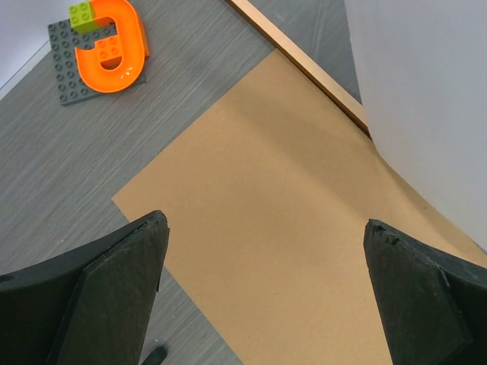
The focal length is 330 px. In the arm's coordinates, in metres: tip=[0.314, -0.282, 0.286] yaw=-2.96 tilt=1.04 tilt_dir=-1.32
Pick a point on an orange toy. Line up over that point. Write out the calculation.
Orange toy: pixel (109, 68)
Spot straight below the gripper: (292, 233)
Gap right in the image ≈ -0.249 m
Gap up in the image ≈ 0.226 m
Image right, in the arm's axes = (cos(yaw), sin(yaw)) = (cos(-2.96), sin(-2.96)) = (-0.984, -0.181)
Image up, in the arm's axes = (-sin(yaw), cos(yaw)) = (0.181, -0.984)
Move = gap right * image right + gap up * image up = -0.249 * (-0.984, -0.181) + 0.226 * (0.181, -0.984) = (0.286, -0.177) m
Target = tip + move = (0.314, -0.282) + (0.286, -0.177) = (0.600, -0.459) m
Distance to move = sqrt(0.286^2 + (-0.177)^2) = 0.336 m
Lined up already (within 0.02 m)? 0.336 >= 0.02, so no
